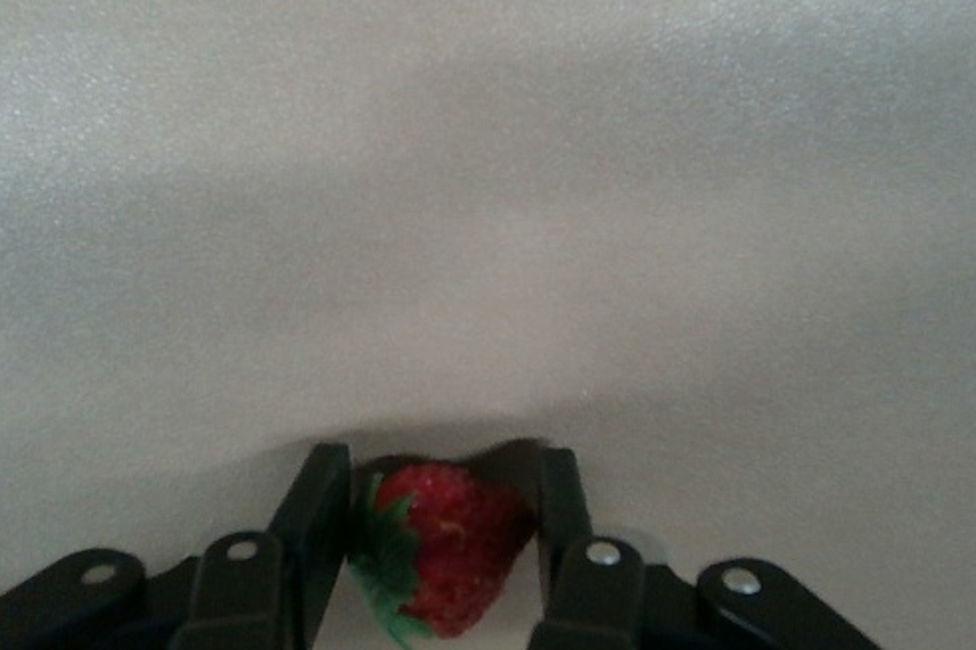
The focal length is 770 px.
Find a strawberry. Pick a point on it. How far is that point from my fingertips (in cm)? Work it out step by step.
Where the fingertips would meet: at (440, 518), depth ≈ 16.4 cm
Strawberry: at (440, 535), depth ≈ 13.5 cm
Ahead = object depth - fingertip depth = 13.5 - 16.4 = -2.9 cm
Right of the fingertips ≈ 0.2 cm
Down from the fingertips ≈ -0.8 cm
Straight-line distance = √(ahead² + right² + down²) = √((-2.9)² + 0.2² + (-0.8)²) = 3.0 cm
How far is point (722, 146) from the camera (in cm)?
15.2
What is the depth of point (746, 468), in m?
0.162
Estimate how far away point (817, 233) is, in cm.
15.6
